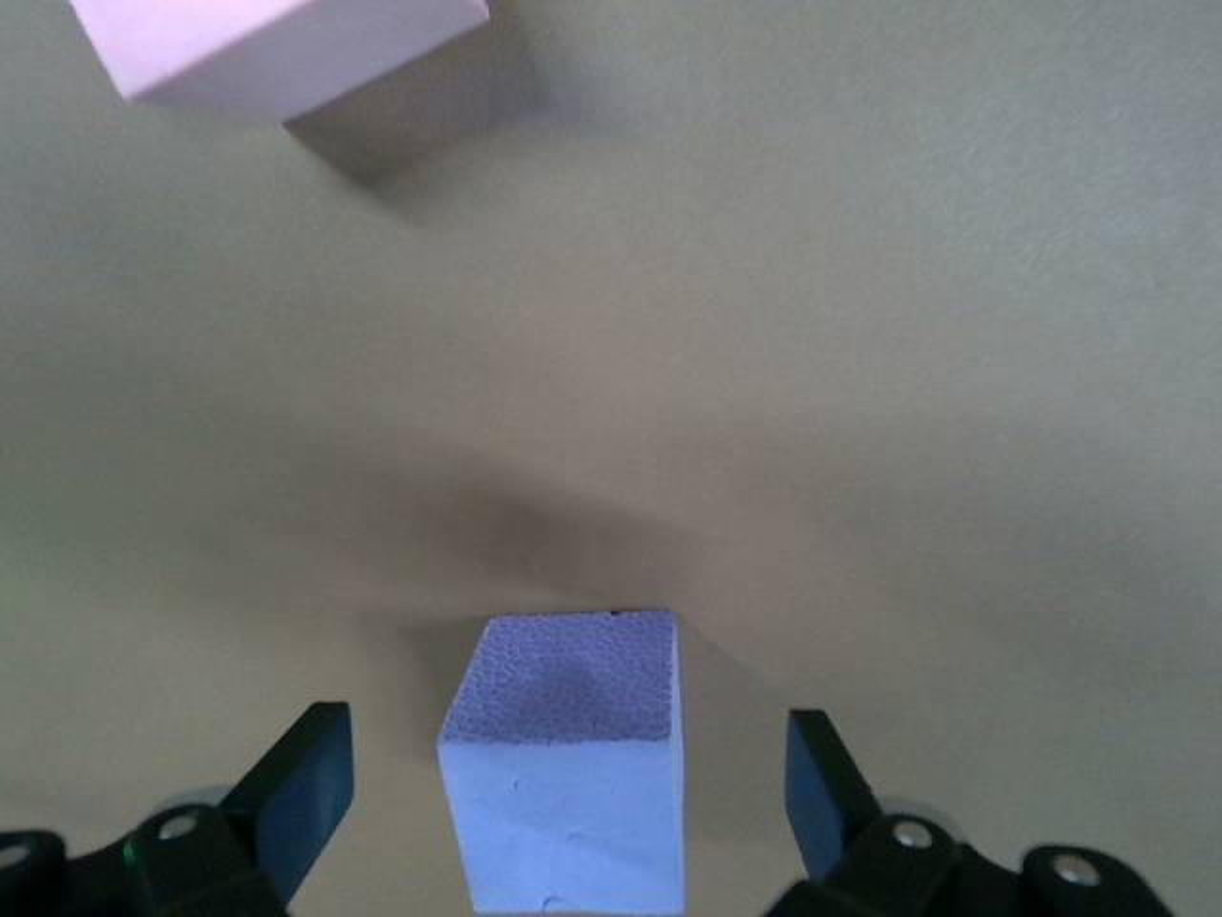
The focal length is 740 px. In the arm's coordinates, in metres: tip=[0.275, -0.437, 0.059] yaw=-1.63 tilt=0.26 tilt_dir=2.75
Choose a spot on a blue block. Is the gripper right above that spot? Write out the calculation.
Blue block: pixel (562, 734)
Going straight down, the gripper lands at: (574, 725)
Error right in the image: about -0.002 m
Error up in the image: about 0.001 m
Image right, in the arm's axes = (cos(yaw), sin(yaw)) = (cos(-1.63), sin(-1.63)) = (-0.059, -0.998)
Image up, in the arm's axes = (-sin(yaw), cos(yaw)) = (0.998, -0.059)
Move = error right * image right + error up * image up = -0.002 * (-0.059, -0.998) + 0.001 * (0.998, -0.059) = (0.001, 0.002) m
Target = tip + move = (0.275, -0.437) + (0.001, 0.002) = (0.276, -0.435) m
Length of the move = sqrt(0.001^2 + 0.002^2) = 0.002 m
Lined up (within 0.02 m)? 0.002 < 0.02, so yes
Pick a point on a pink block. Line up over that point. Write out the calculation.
Pink block: pixel (249, 58)
Going straight down, the gripper lands at: (574, 725)
Error right in the image: about -0.057 m
Error up in the image: about 0.142 m
Image right, in the arm's axes = (cos(yaw), sin(yaw)) = (cos(-1.63), sin(-1.63)) = (-0.059, -0.998)
Image up, in the arm's axes = (-sin(yaw), cos(yaw)) = (0.998, -0.059)
Move = error right * image right + error up * image up = -0.057 * (-0.059, -0.998) + 0.142 * (0.998, -0.059) = (0.145, 0.049) m
Target = tip + move = (0.275, -0.437) + (0.145, 0.049) = (0.420, -0.388) m
Length of the move = sqrt(0.145^2 + 0.049^2) = 0.153 m
Lined up to begin with (within 0.02 m)? 0.153 >= 0.02, so no
